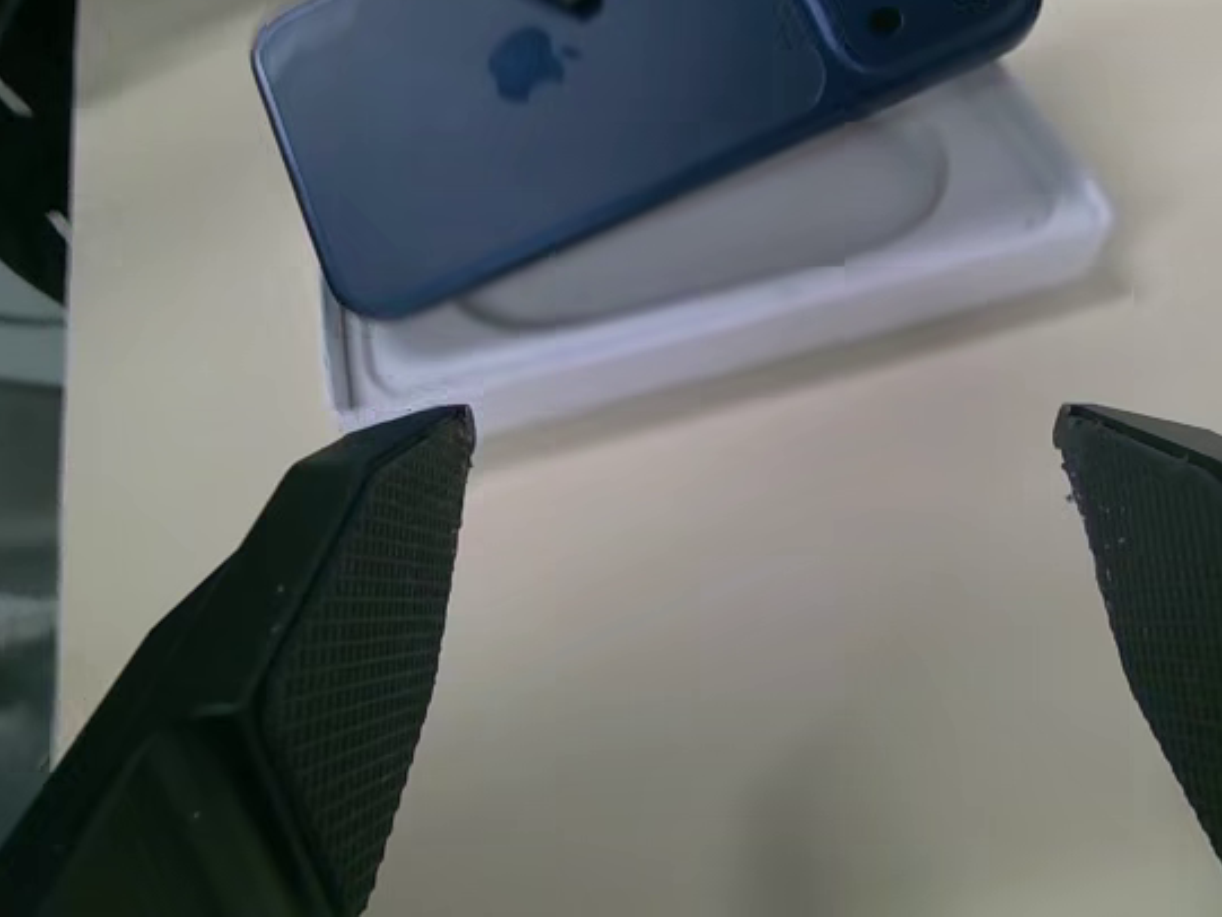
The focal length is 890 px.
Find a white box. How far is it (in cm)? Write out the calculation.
Location: (949, 204)
Edges: (336, 409), (1074, 158)
Apparent span = √((1074 − 336)² + (409 − 158)²) = 780 px
Real span ≈ 18.7 cm
Distance from the camera = focal length × real span / apparent span = 890 × 18.7 / 780 = 21.3 cm
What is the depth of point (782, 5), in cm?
17.8
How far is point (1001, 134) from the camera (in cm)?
23.0
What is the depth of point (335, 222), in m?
0.199
